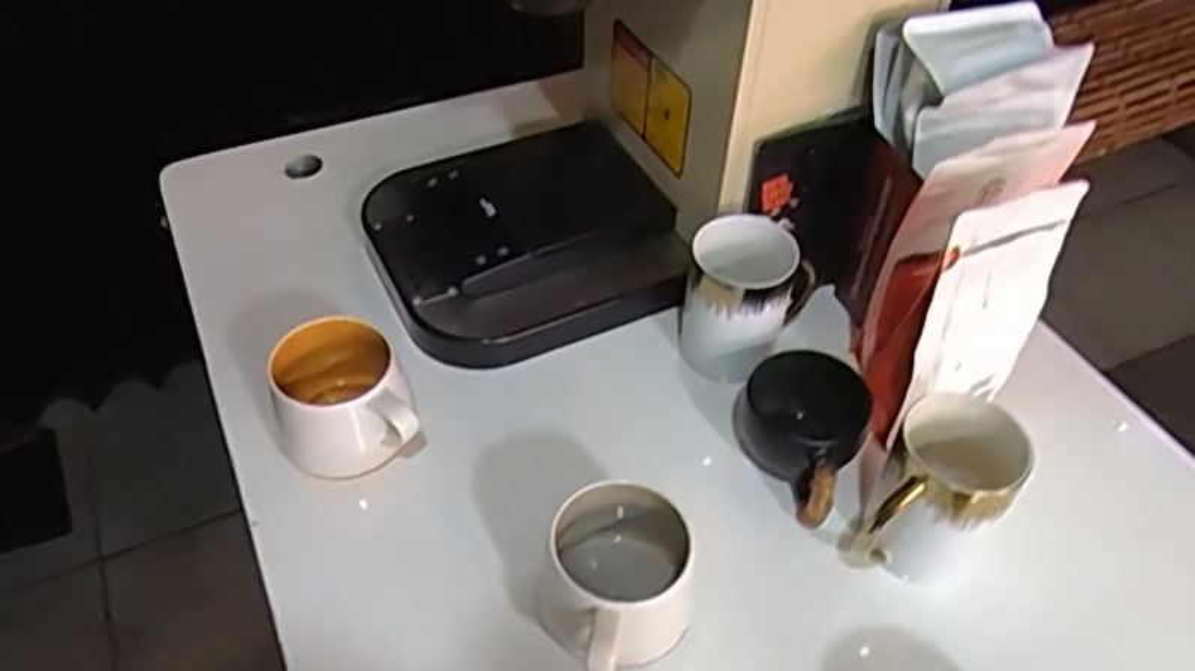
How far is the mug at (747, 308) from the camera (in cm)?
65.7
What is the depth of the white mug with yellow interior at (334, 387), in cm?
60.4
